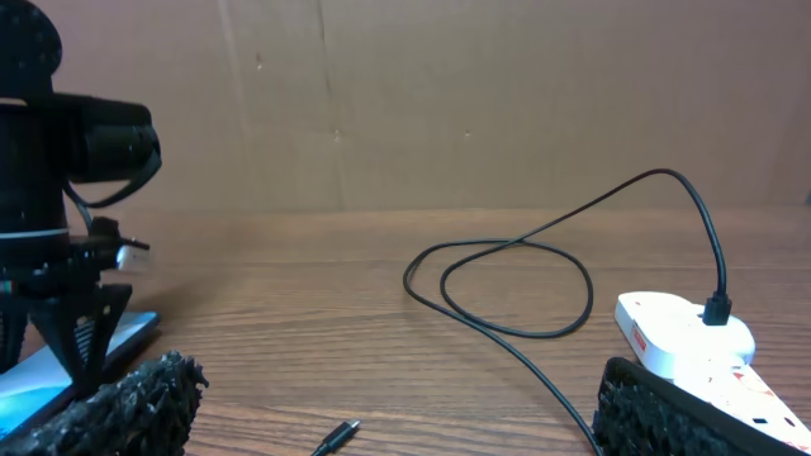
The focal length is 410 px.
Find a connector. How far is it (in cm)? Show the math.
Pixel: (719, 303)
Opposite edges: (713, 325), (721, 294)
Apparent span = sqrt((721 - 713)^2 + (325 - 294)^2) = 32 px
Real span: about 2.2 cm
Depth = focal length * real span / apparent span = 410 * 2.2 / 32 = 28.2 cm
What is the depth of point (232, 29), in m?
0.560
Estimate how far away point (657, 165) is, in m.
0.571
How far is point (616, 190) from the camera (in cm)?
57.1
